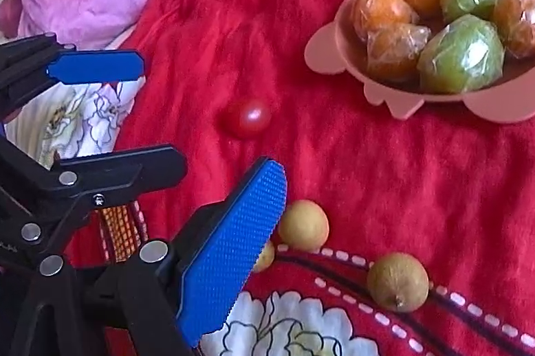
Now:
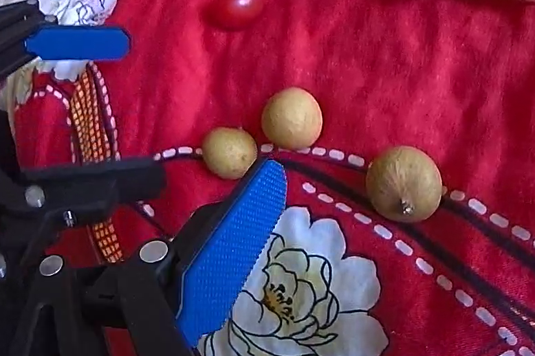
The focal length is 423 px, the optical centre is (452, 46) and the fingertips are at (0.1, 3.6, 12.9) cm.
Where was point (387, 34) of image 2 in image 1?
[381, 151]
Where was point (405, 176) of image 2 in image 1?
[398, 279]
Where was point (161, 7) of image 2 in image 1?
[178, 114]
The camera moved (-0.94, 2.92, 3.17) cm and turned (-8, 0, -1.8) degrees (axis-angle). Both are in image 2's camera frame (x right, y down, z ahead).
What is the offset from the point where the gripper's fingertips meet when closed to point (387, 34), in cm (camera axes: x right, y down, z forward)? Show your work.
In image 1: (381, 151)
Lens distortion: too large to triangulate
Depth: about 19.0 cm
Right of the camera = (x - centre x) * depth / focal length = (387 - 452) * 19.0 / 423 = -2.9 cm
Down from the camera = (y - centre y) * depth / focal length = (34 - 46) * 19.0 / 423 = -0.5 cm
Offset = (right, down, depth) - fingertips = (-2.9, -0.5, 19.0) - (0.1, 3.6, 12.9) = (-3.0, -4.1, 6.1) cm
If I closed now, would that point be between the fingertips? no
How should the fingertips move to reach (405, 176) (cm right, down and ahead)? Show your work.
In image 1: (398, 279)
Lens distortion: too large to triangulate
Depth: about 13.2 cm
Right of the camera = (x - centre x) * depth / focal length = (405 - 452) * 13.2 / 423 = -1.5 cm
Down from the camera = (y - centre y) * depth / focal length = (176 - 46) * 13.2 / 423 = 4.1 cm
Offset = (right, down, depth) - fingertips = (-1.5, 4.1, 13.2) - (0.1, 3.6, 12.9) = (-1.6, 0.5, 0.3) cm
If I closed now, would that point be between the fingertips? yes
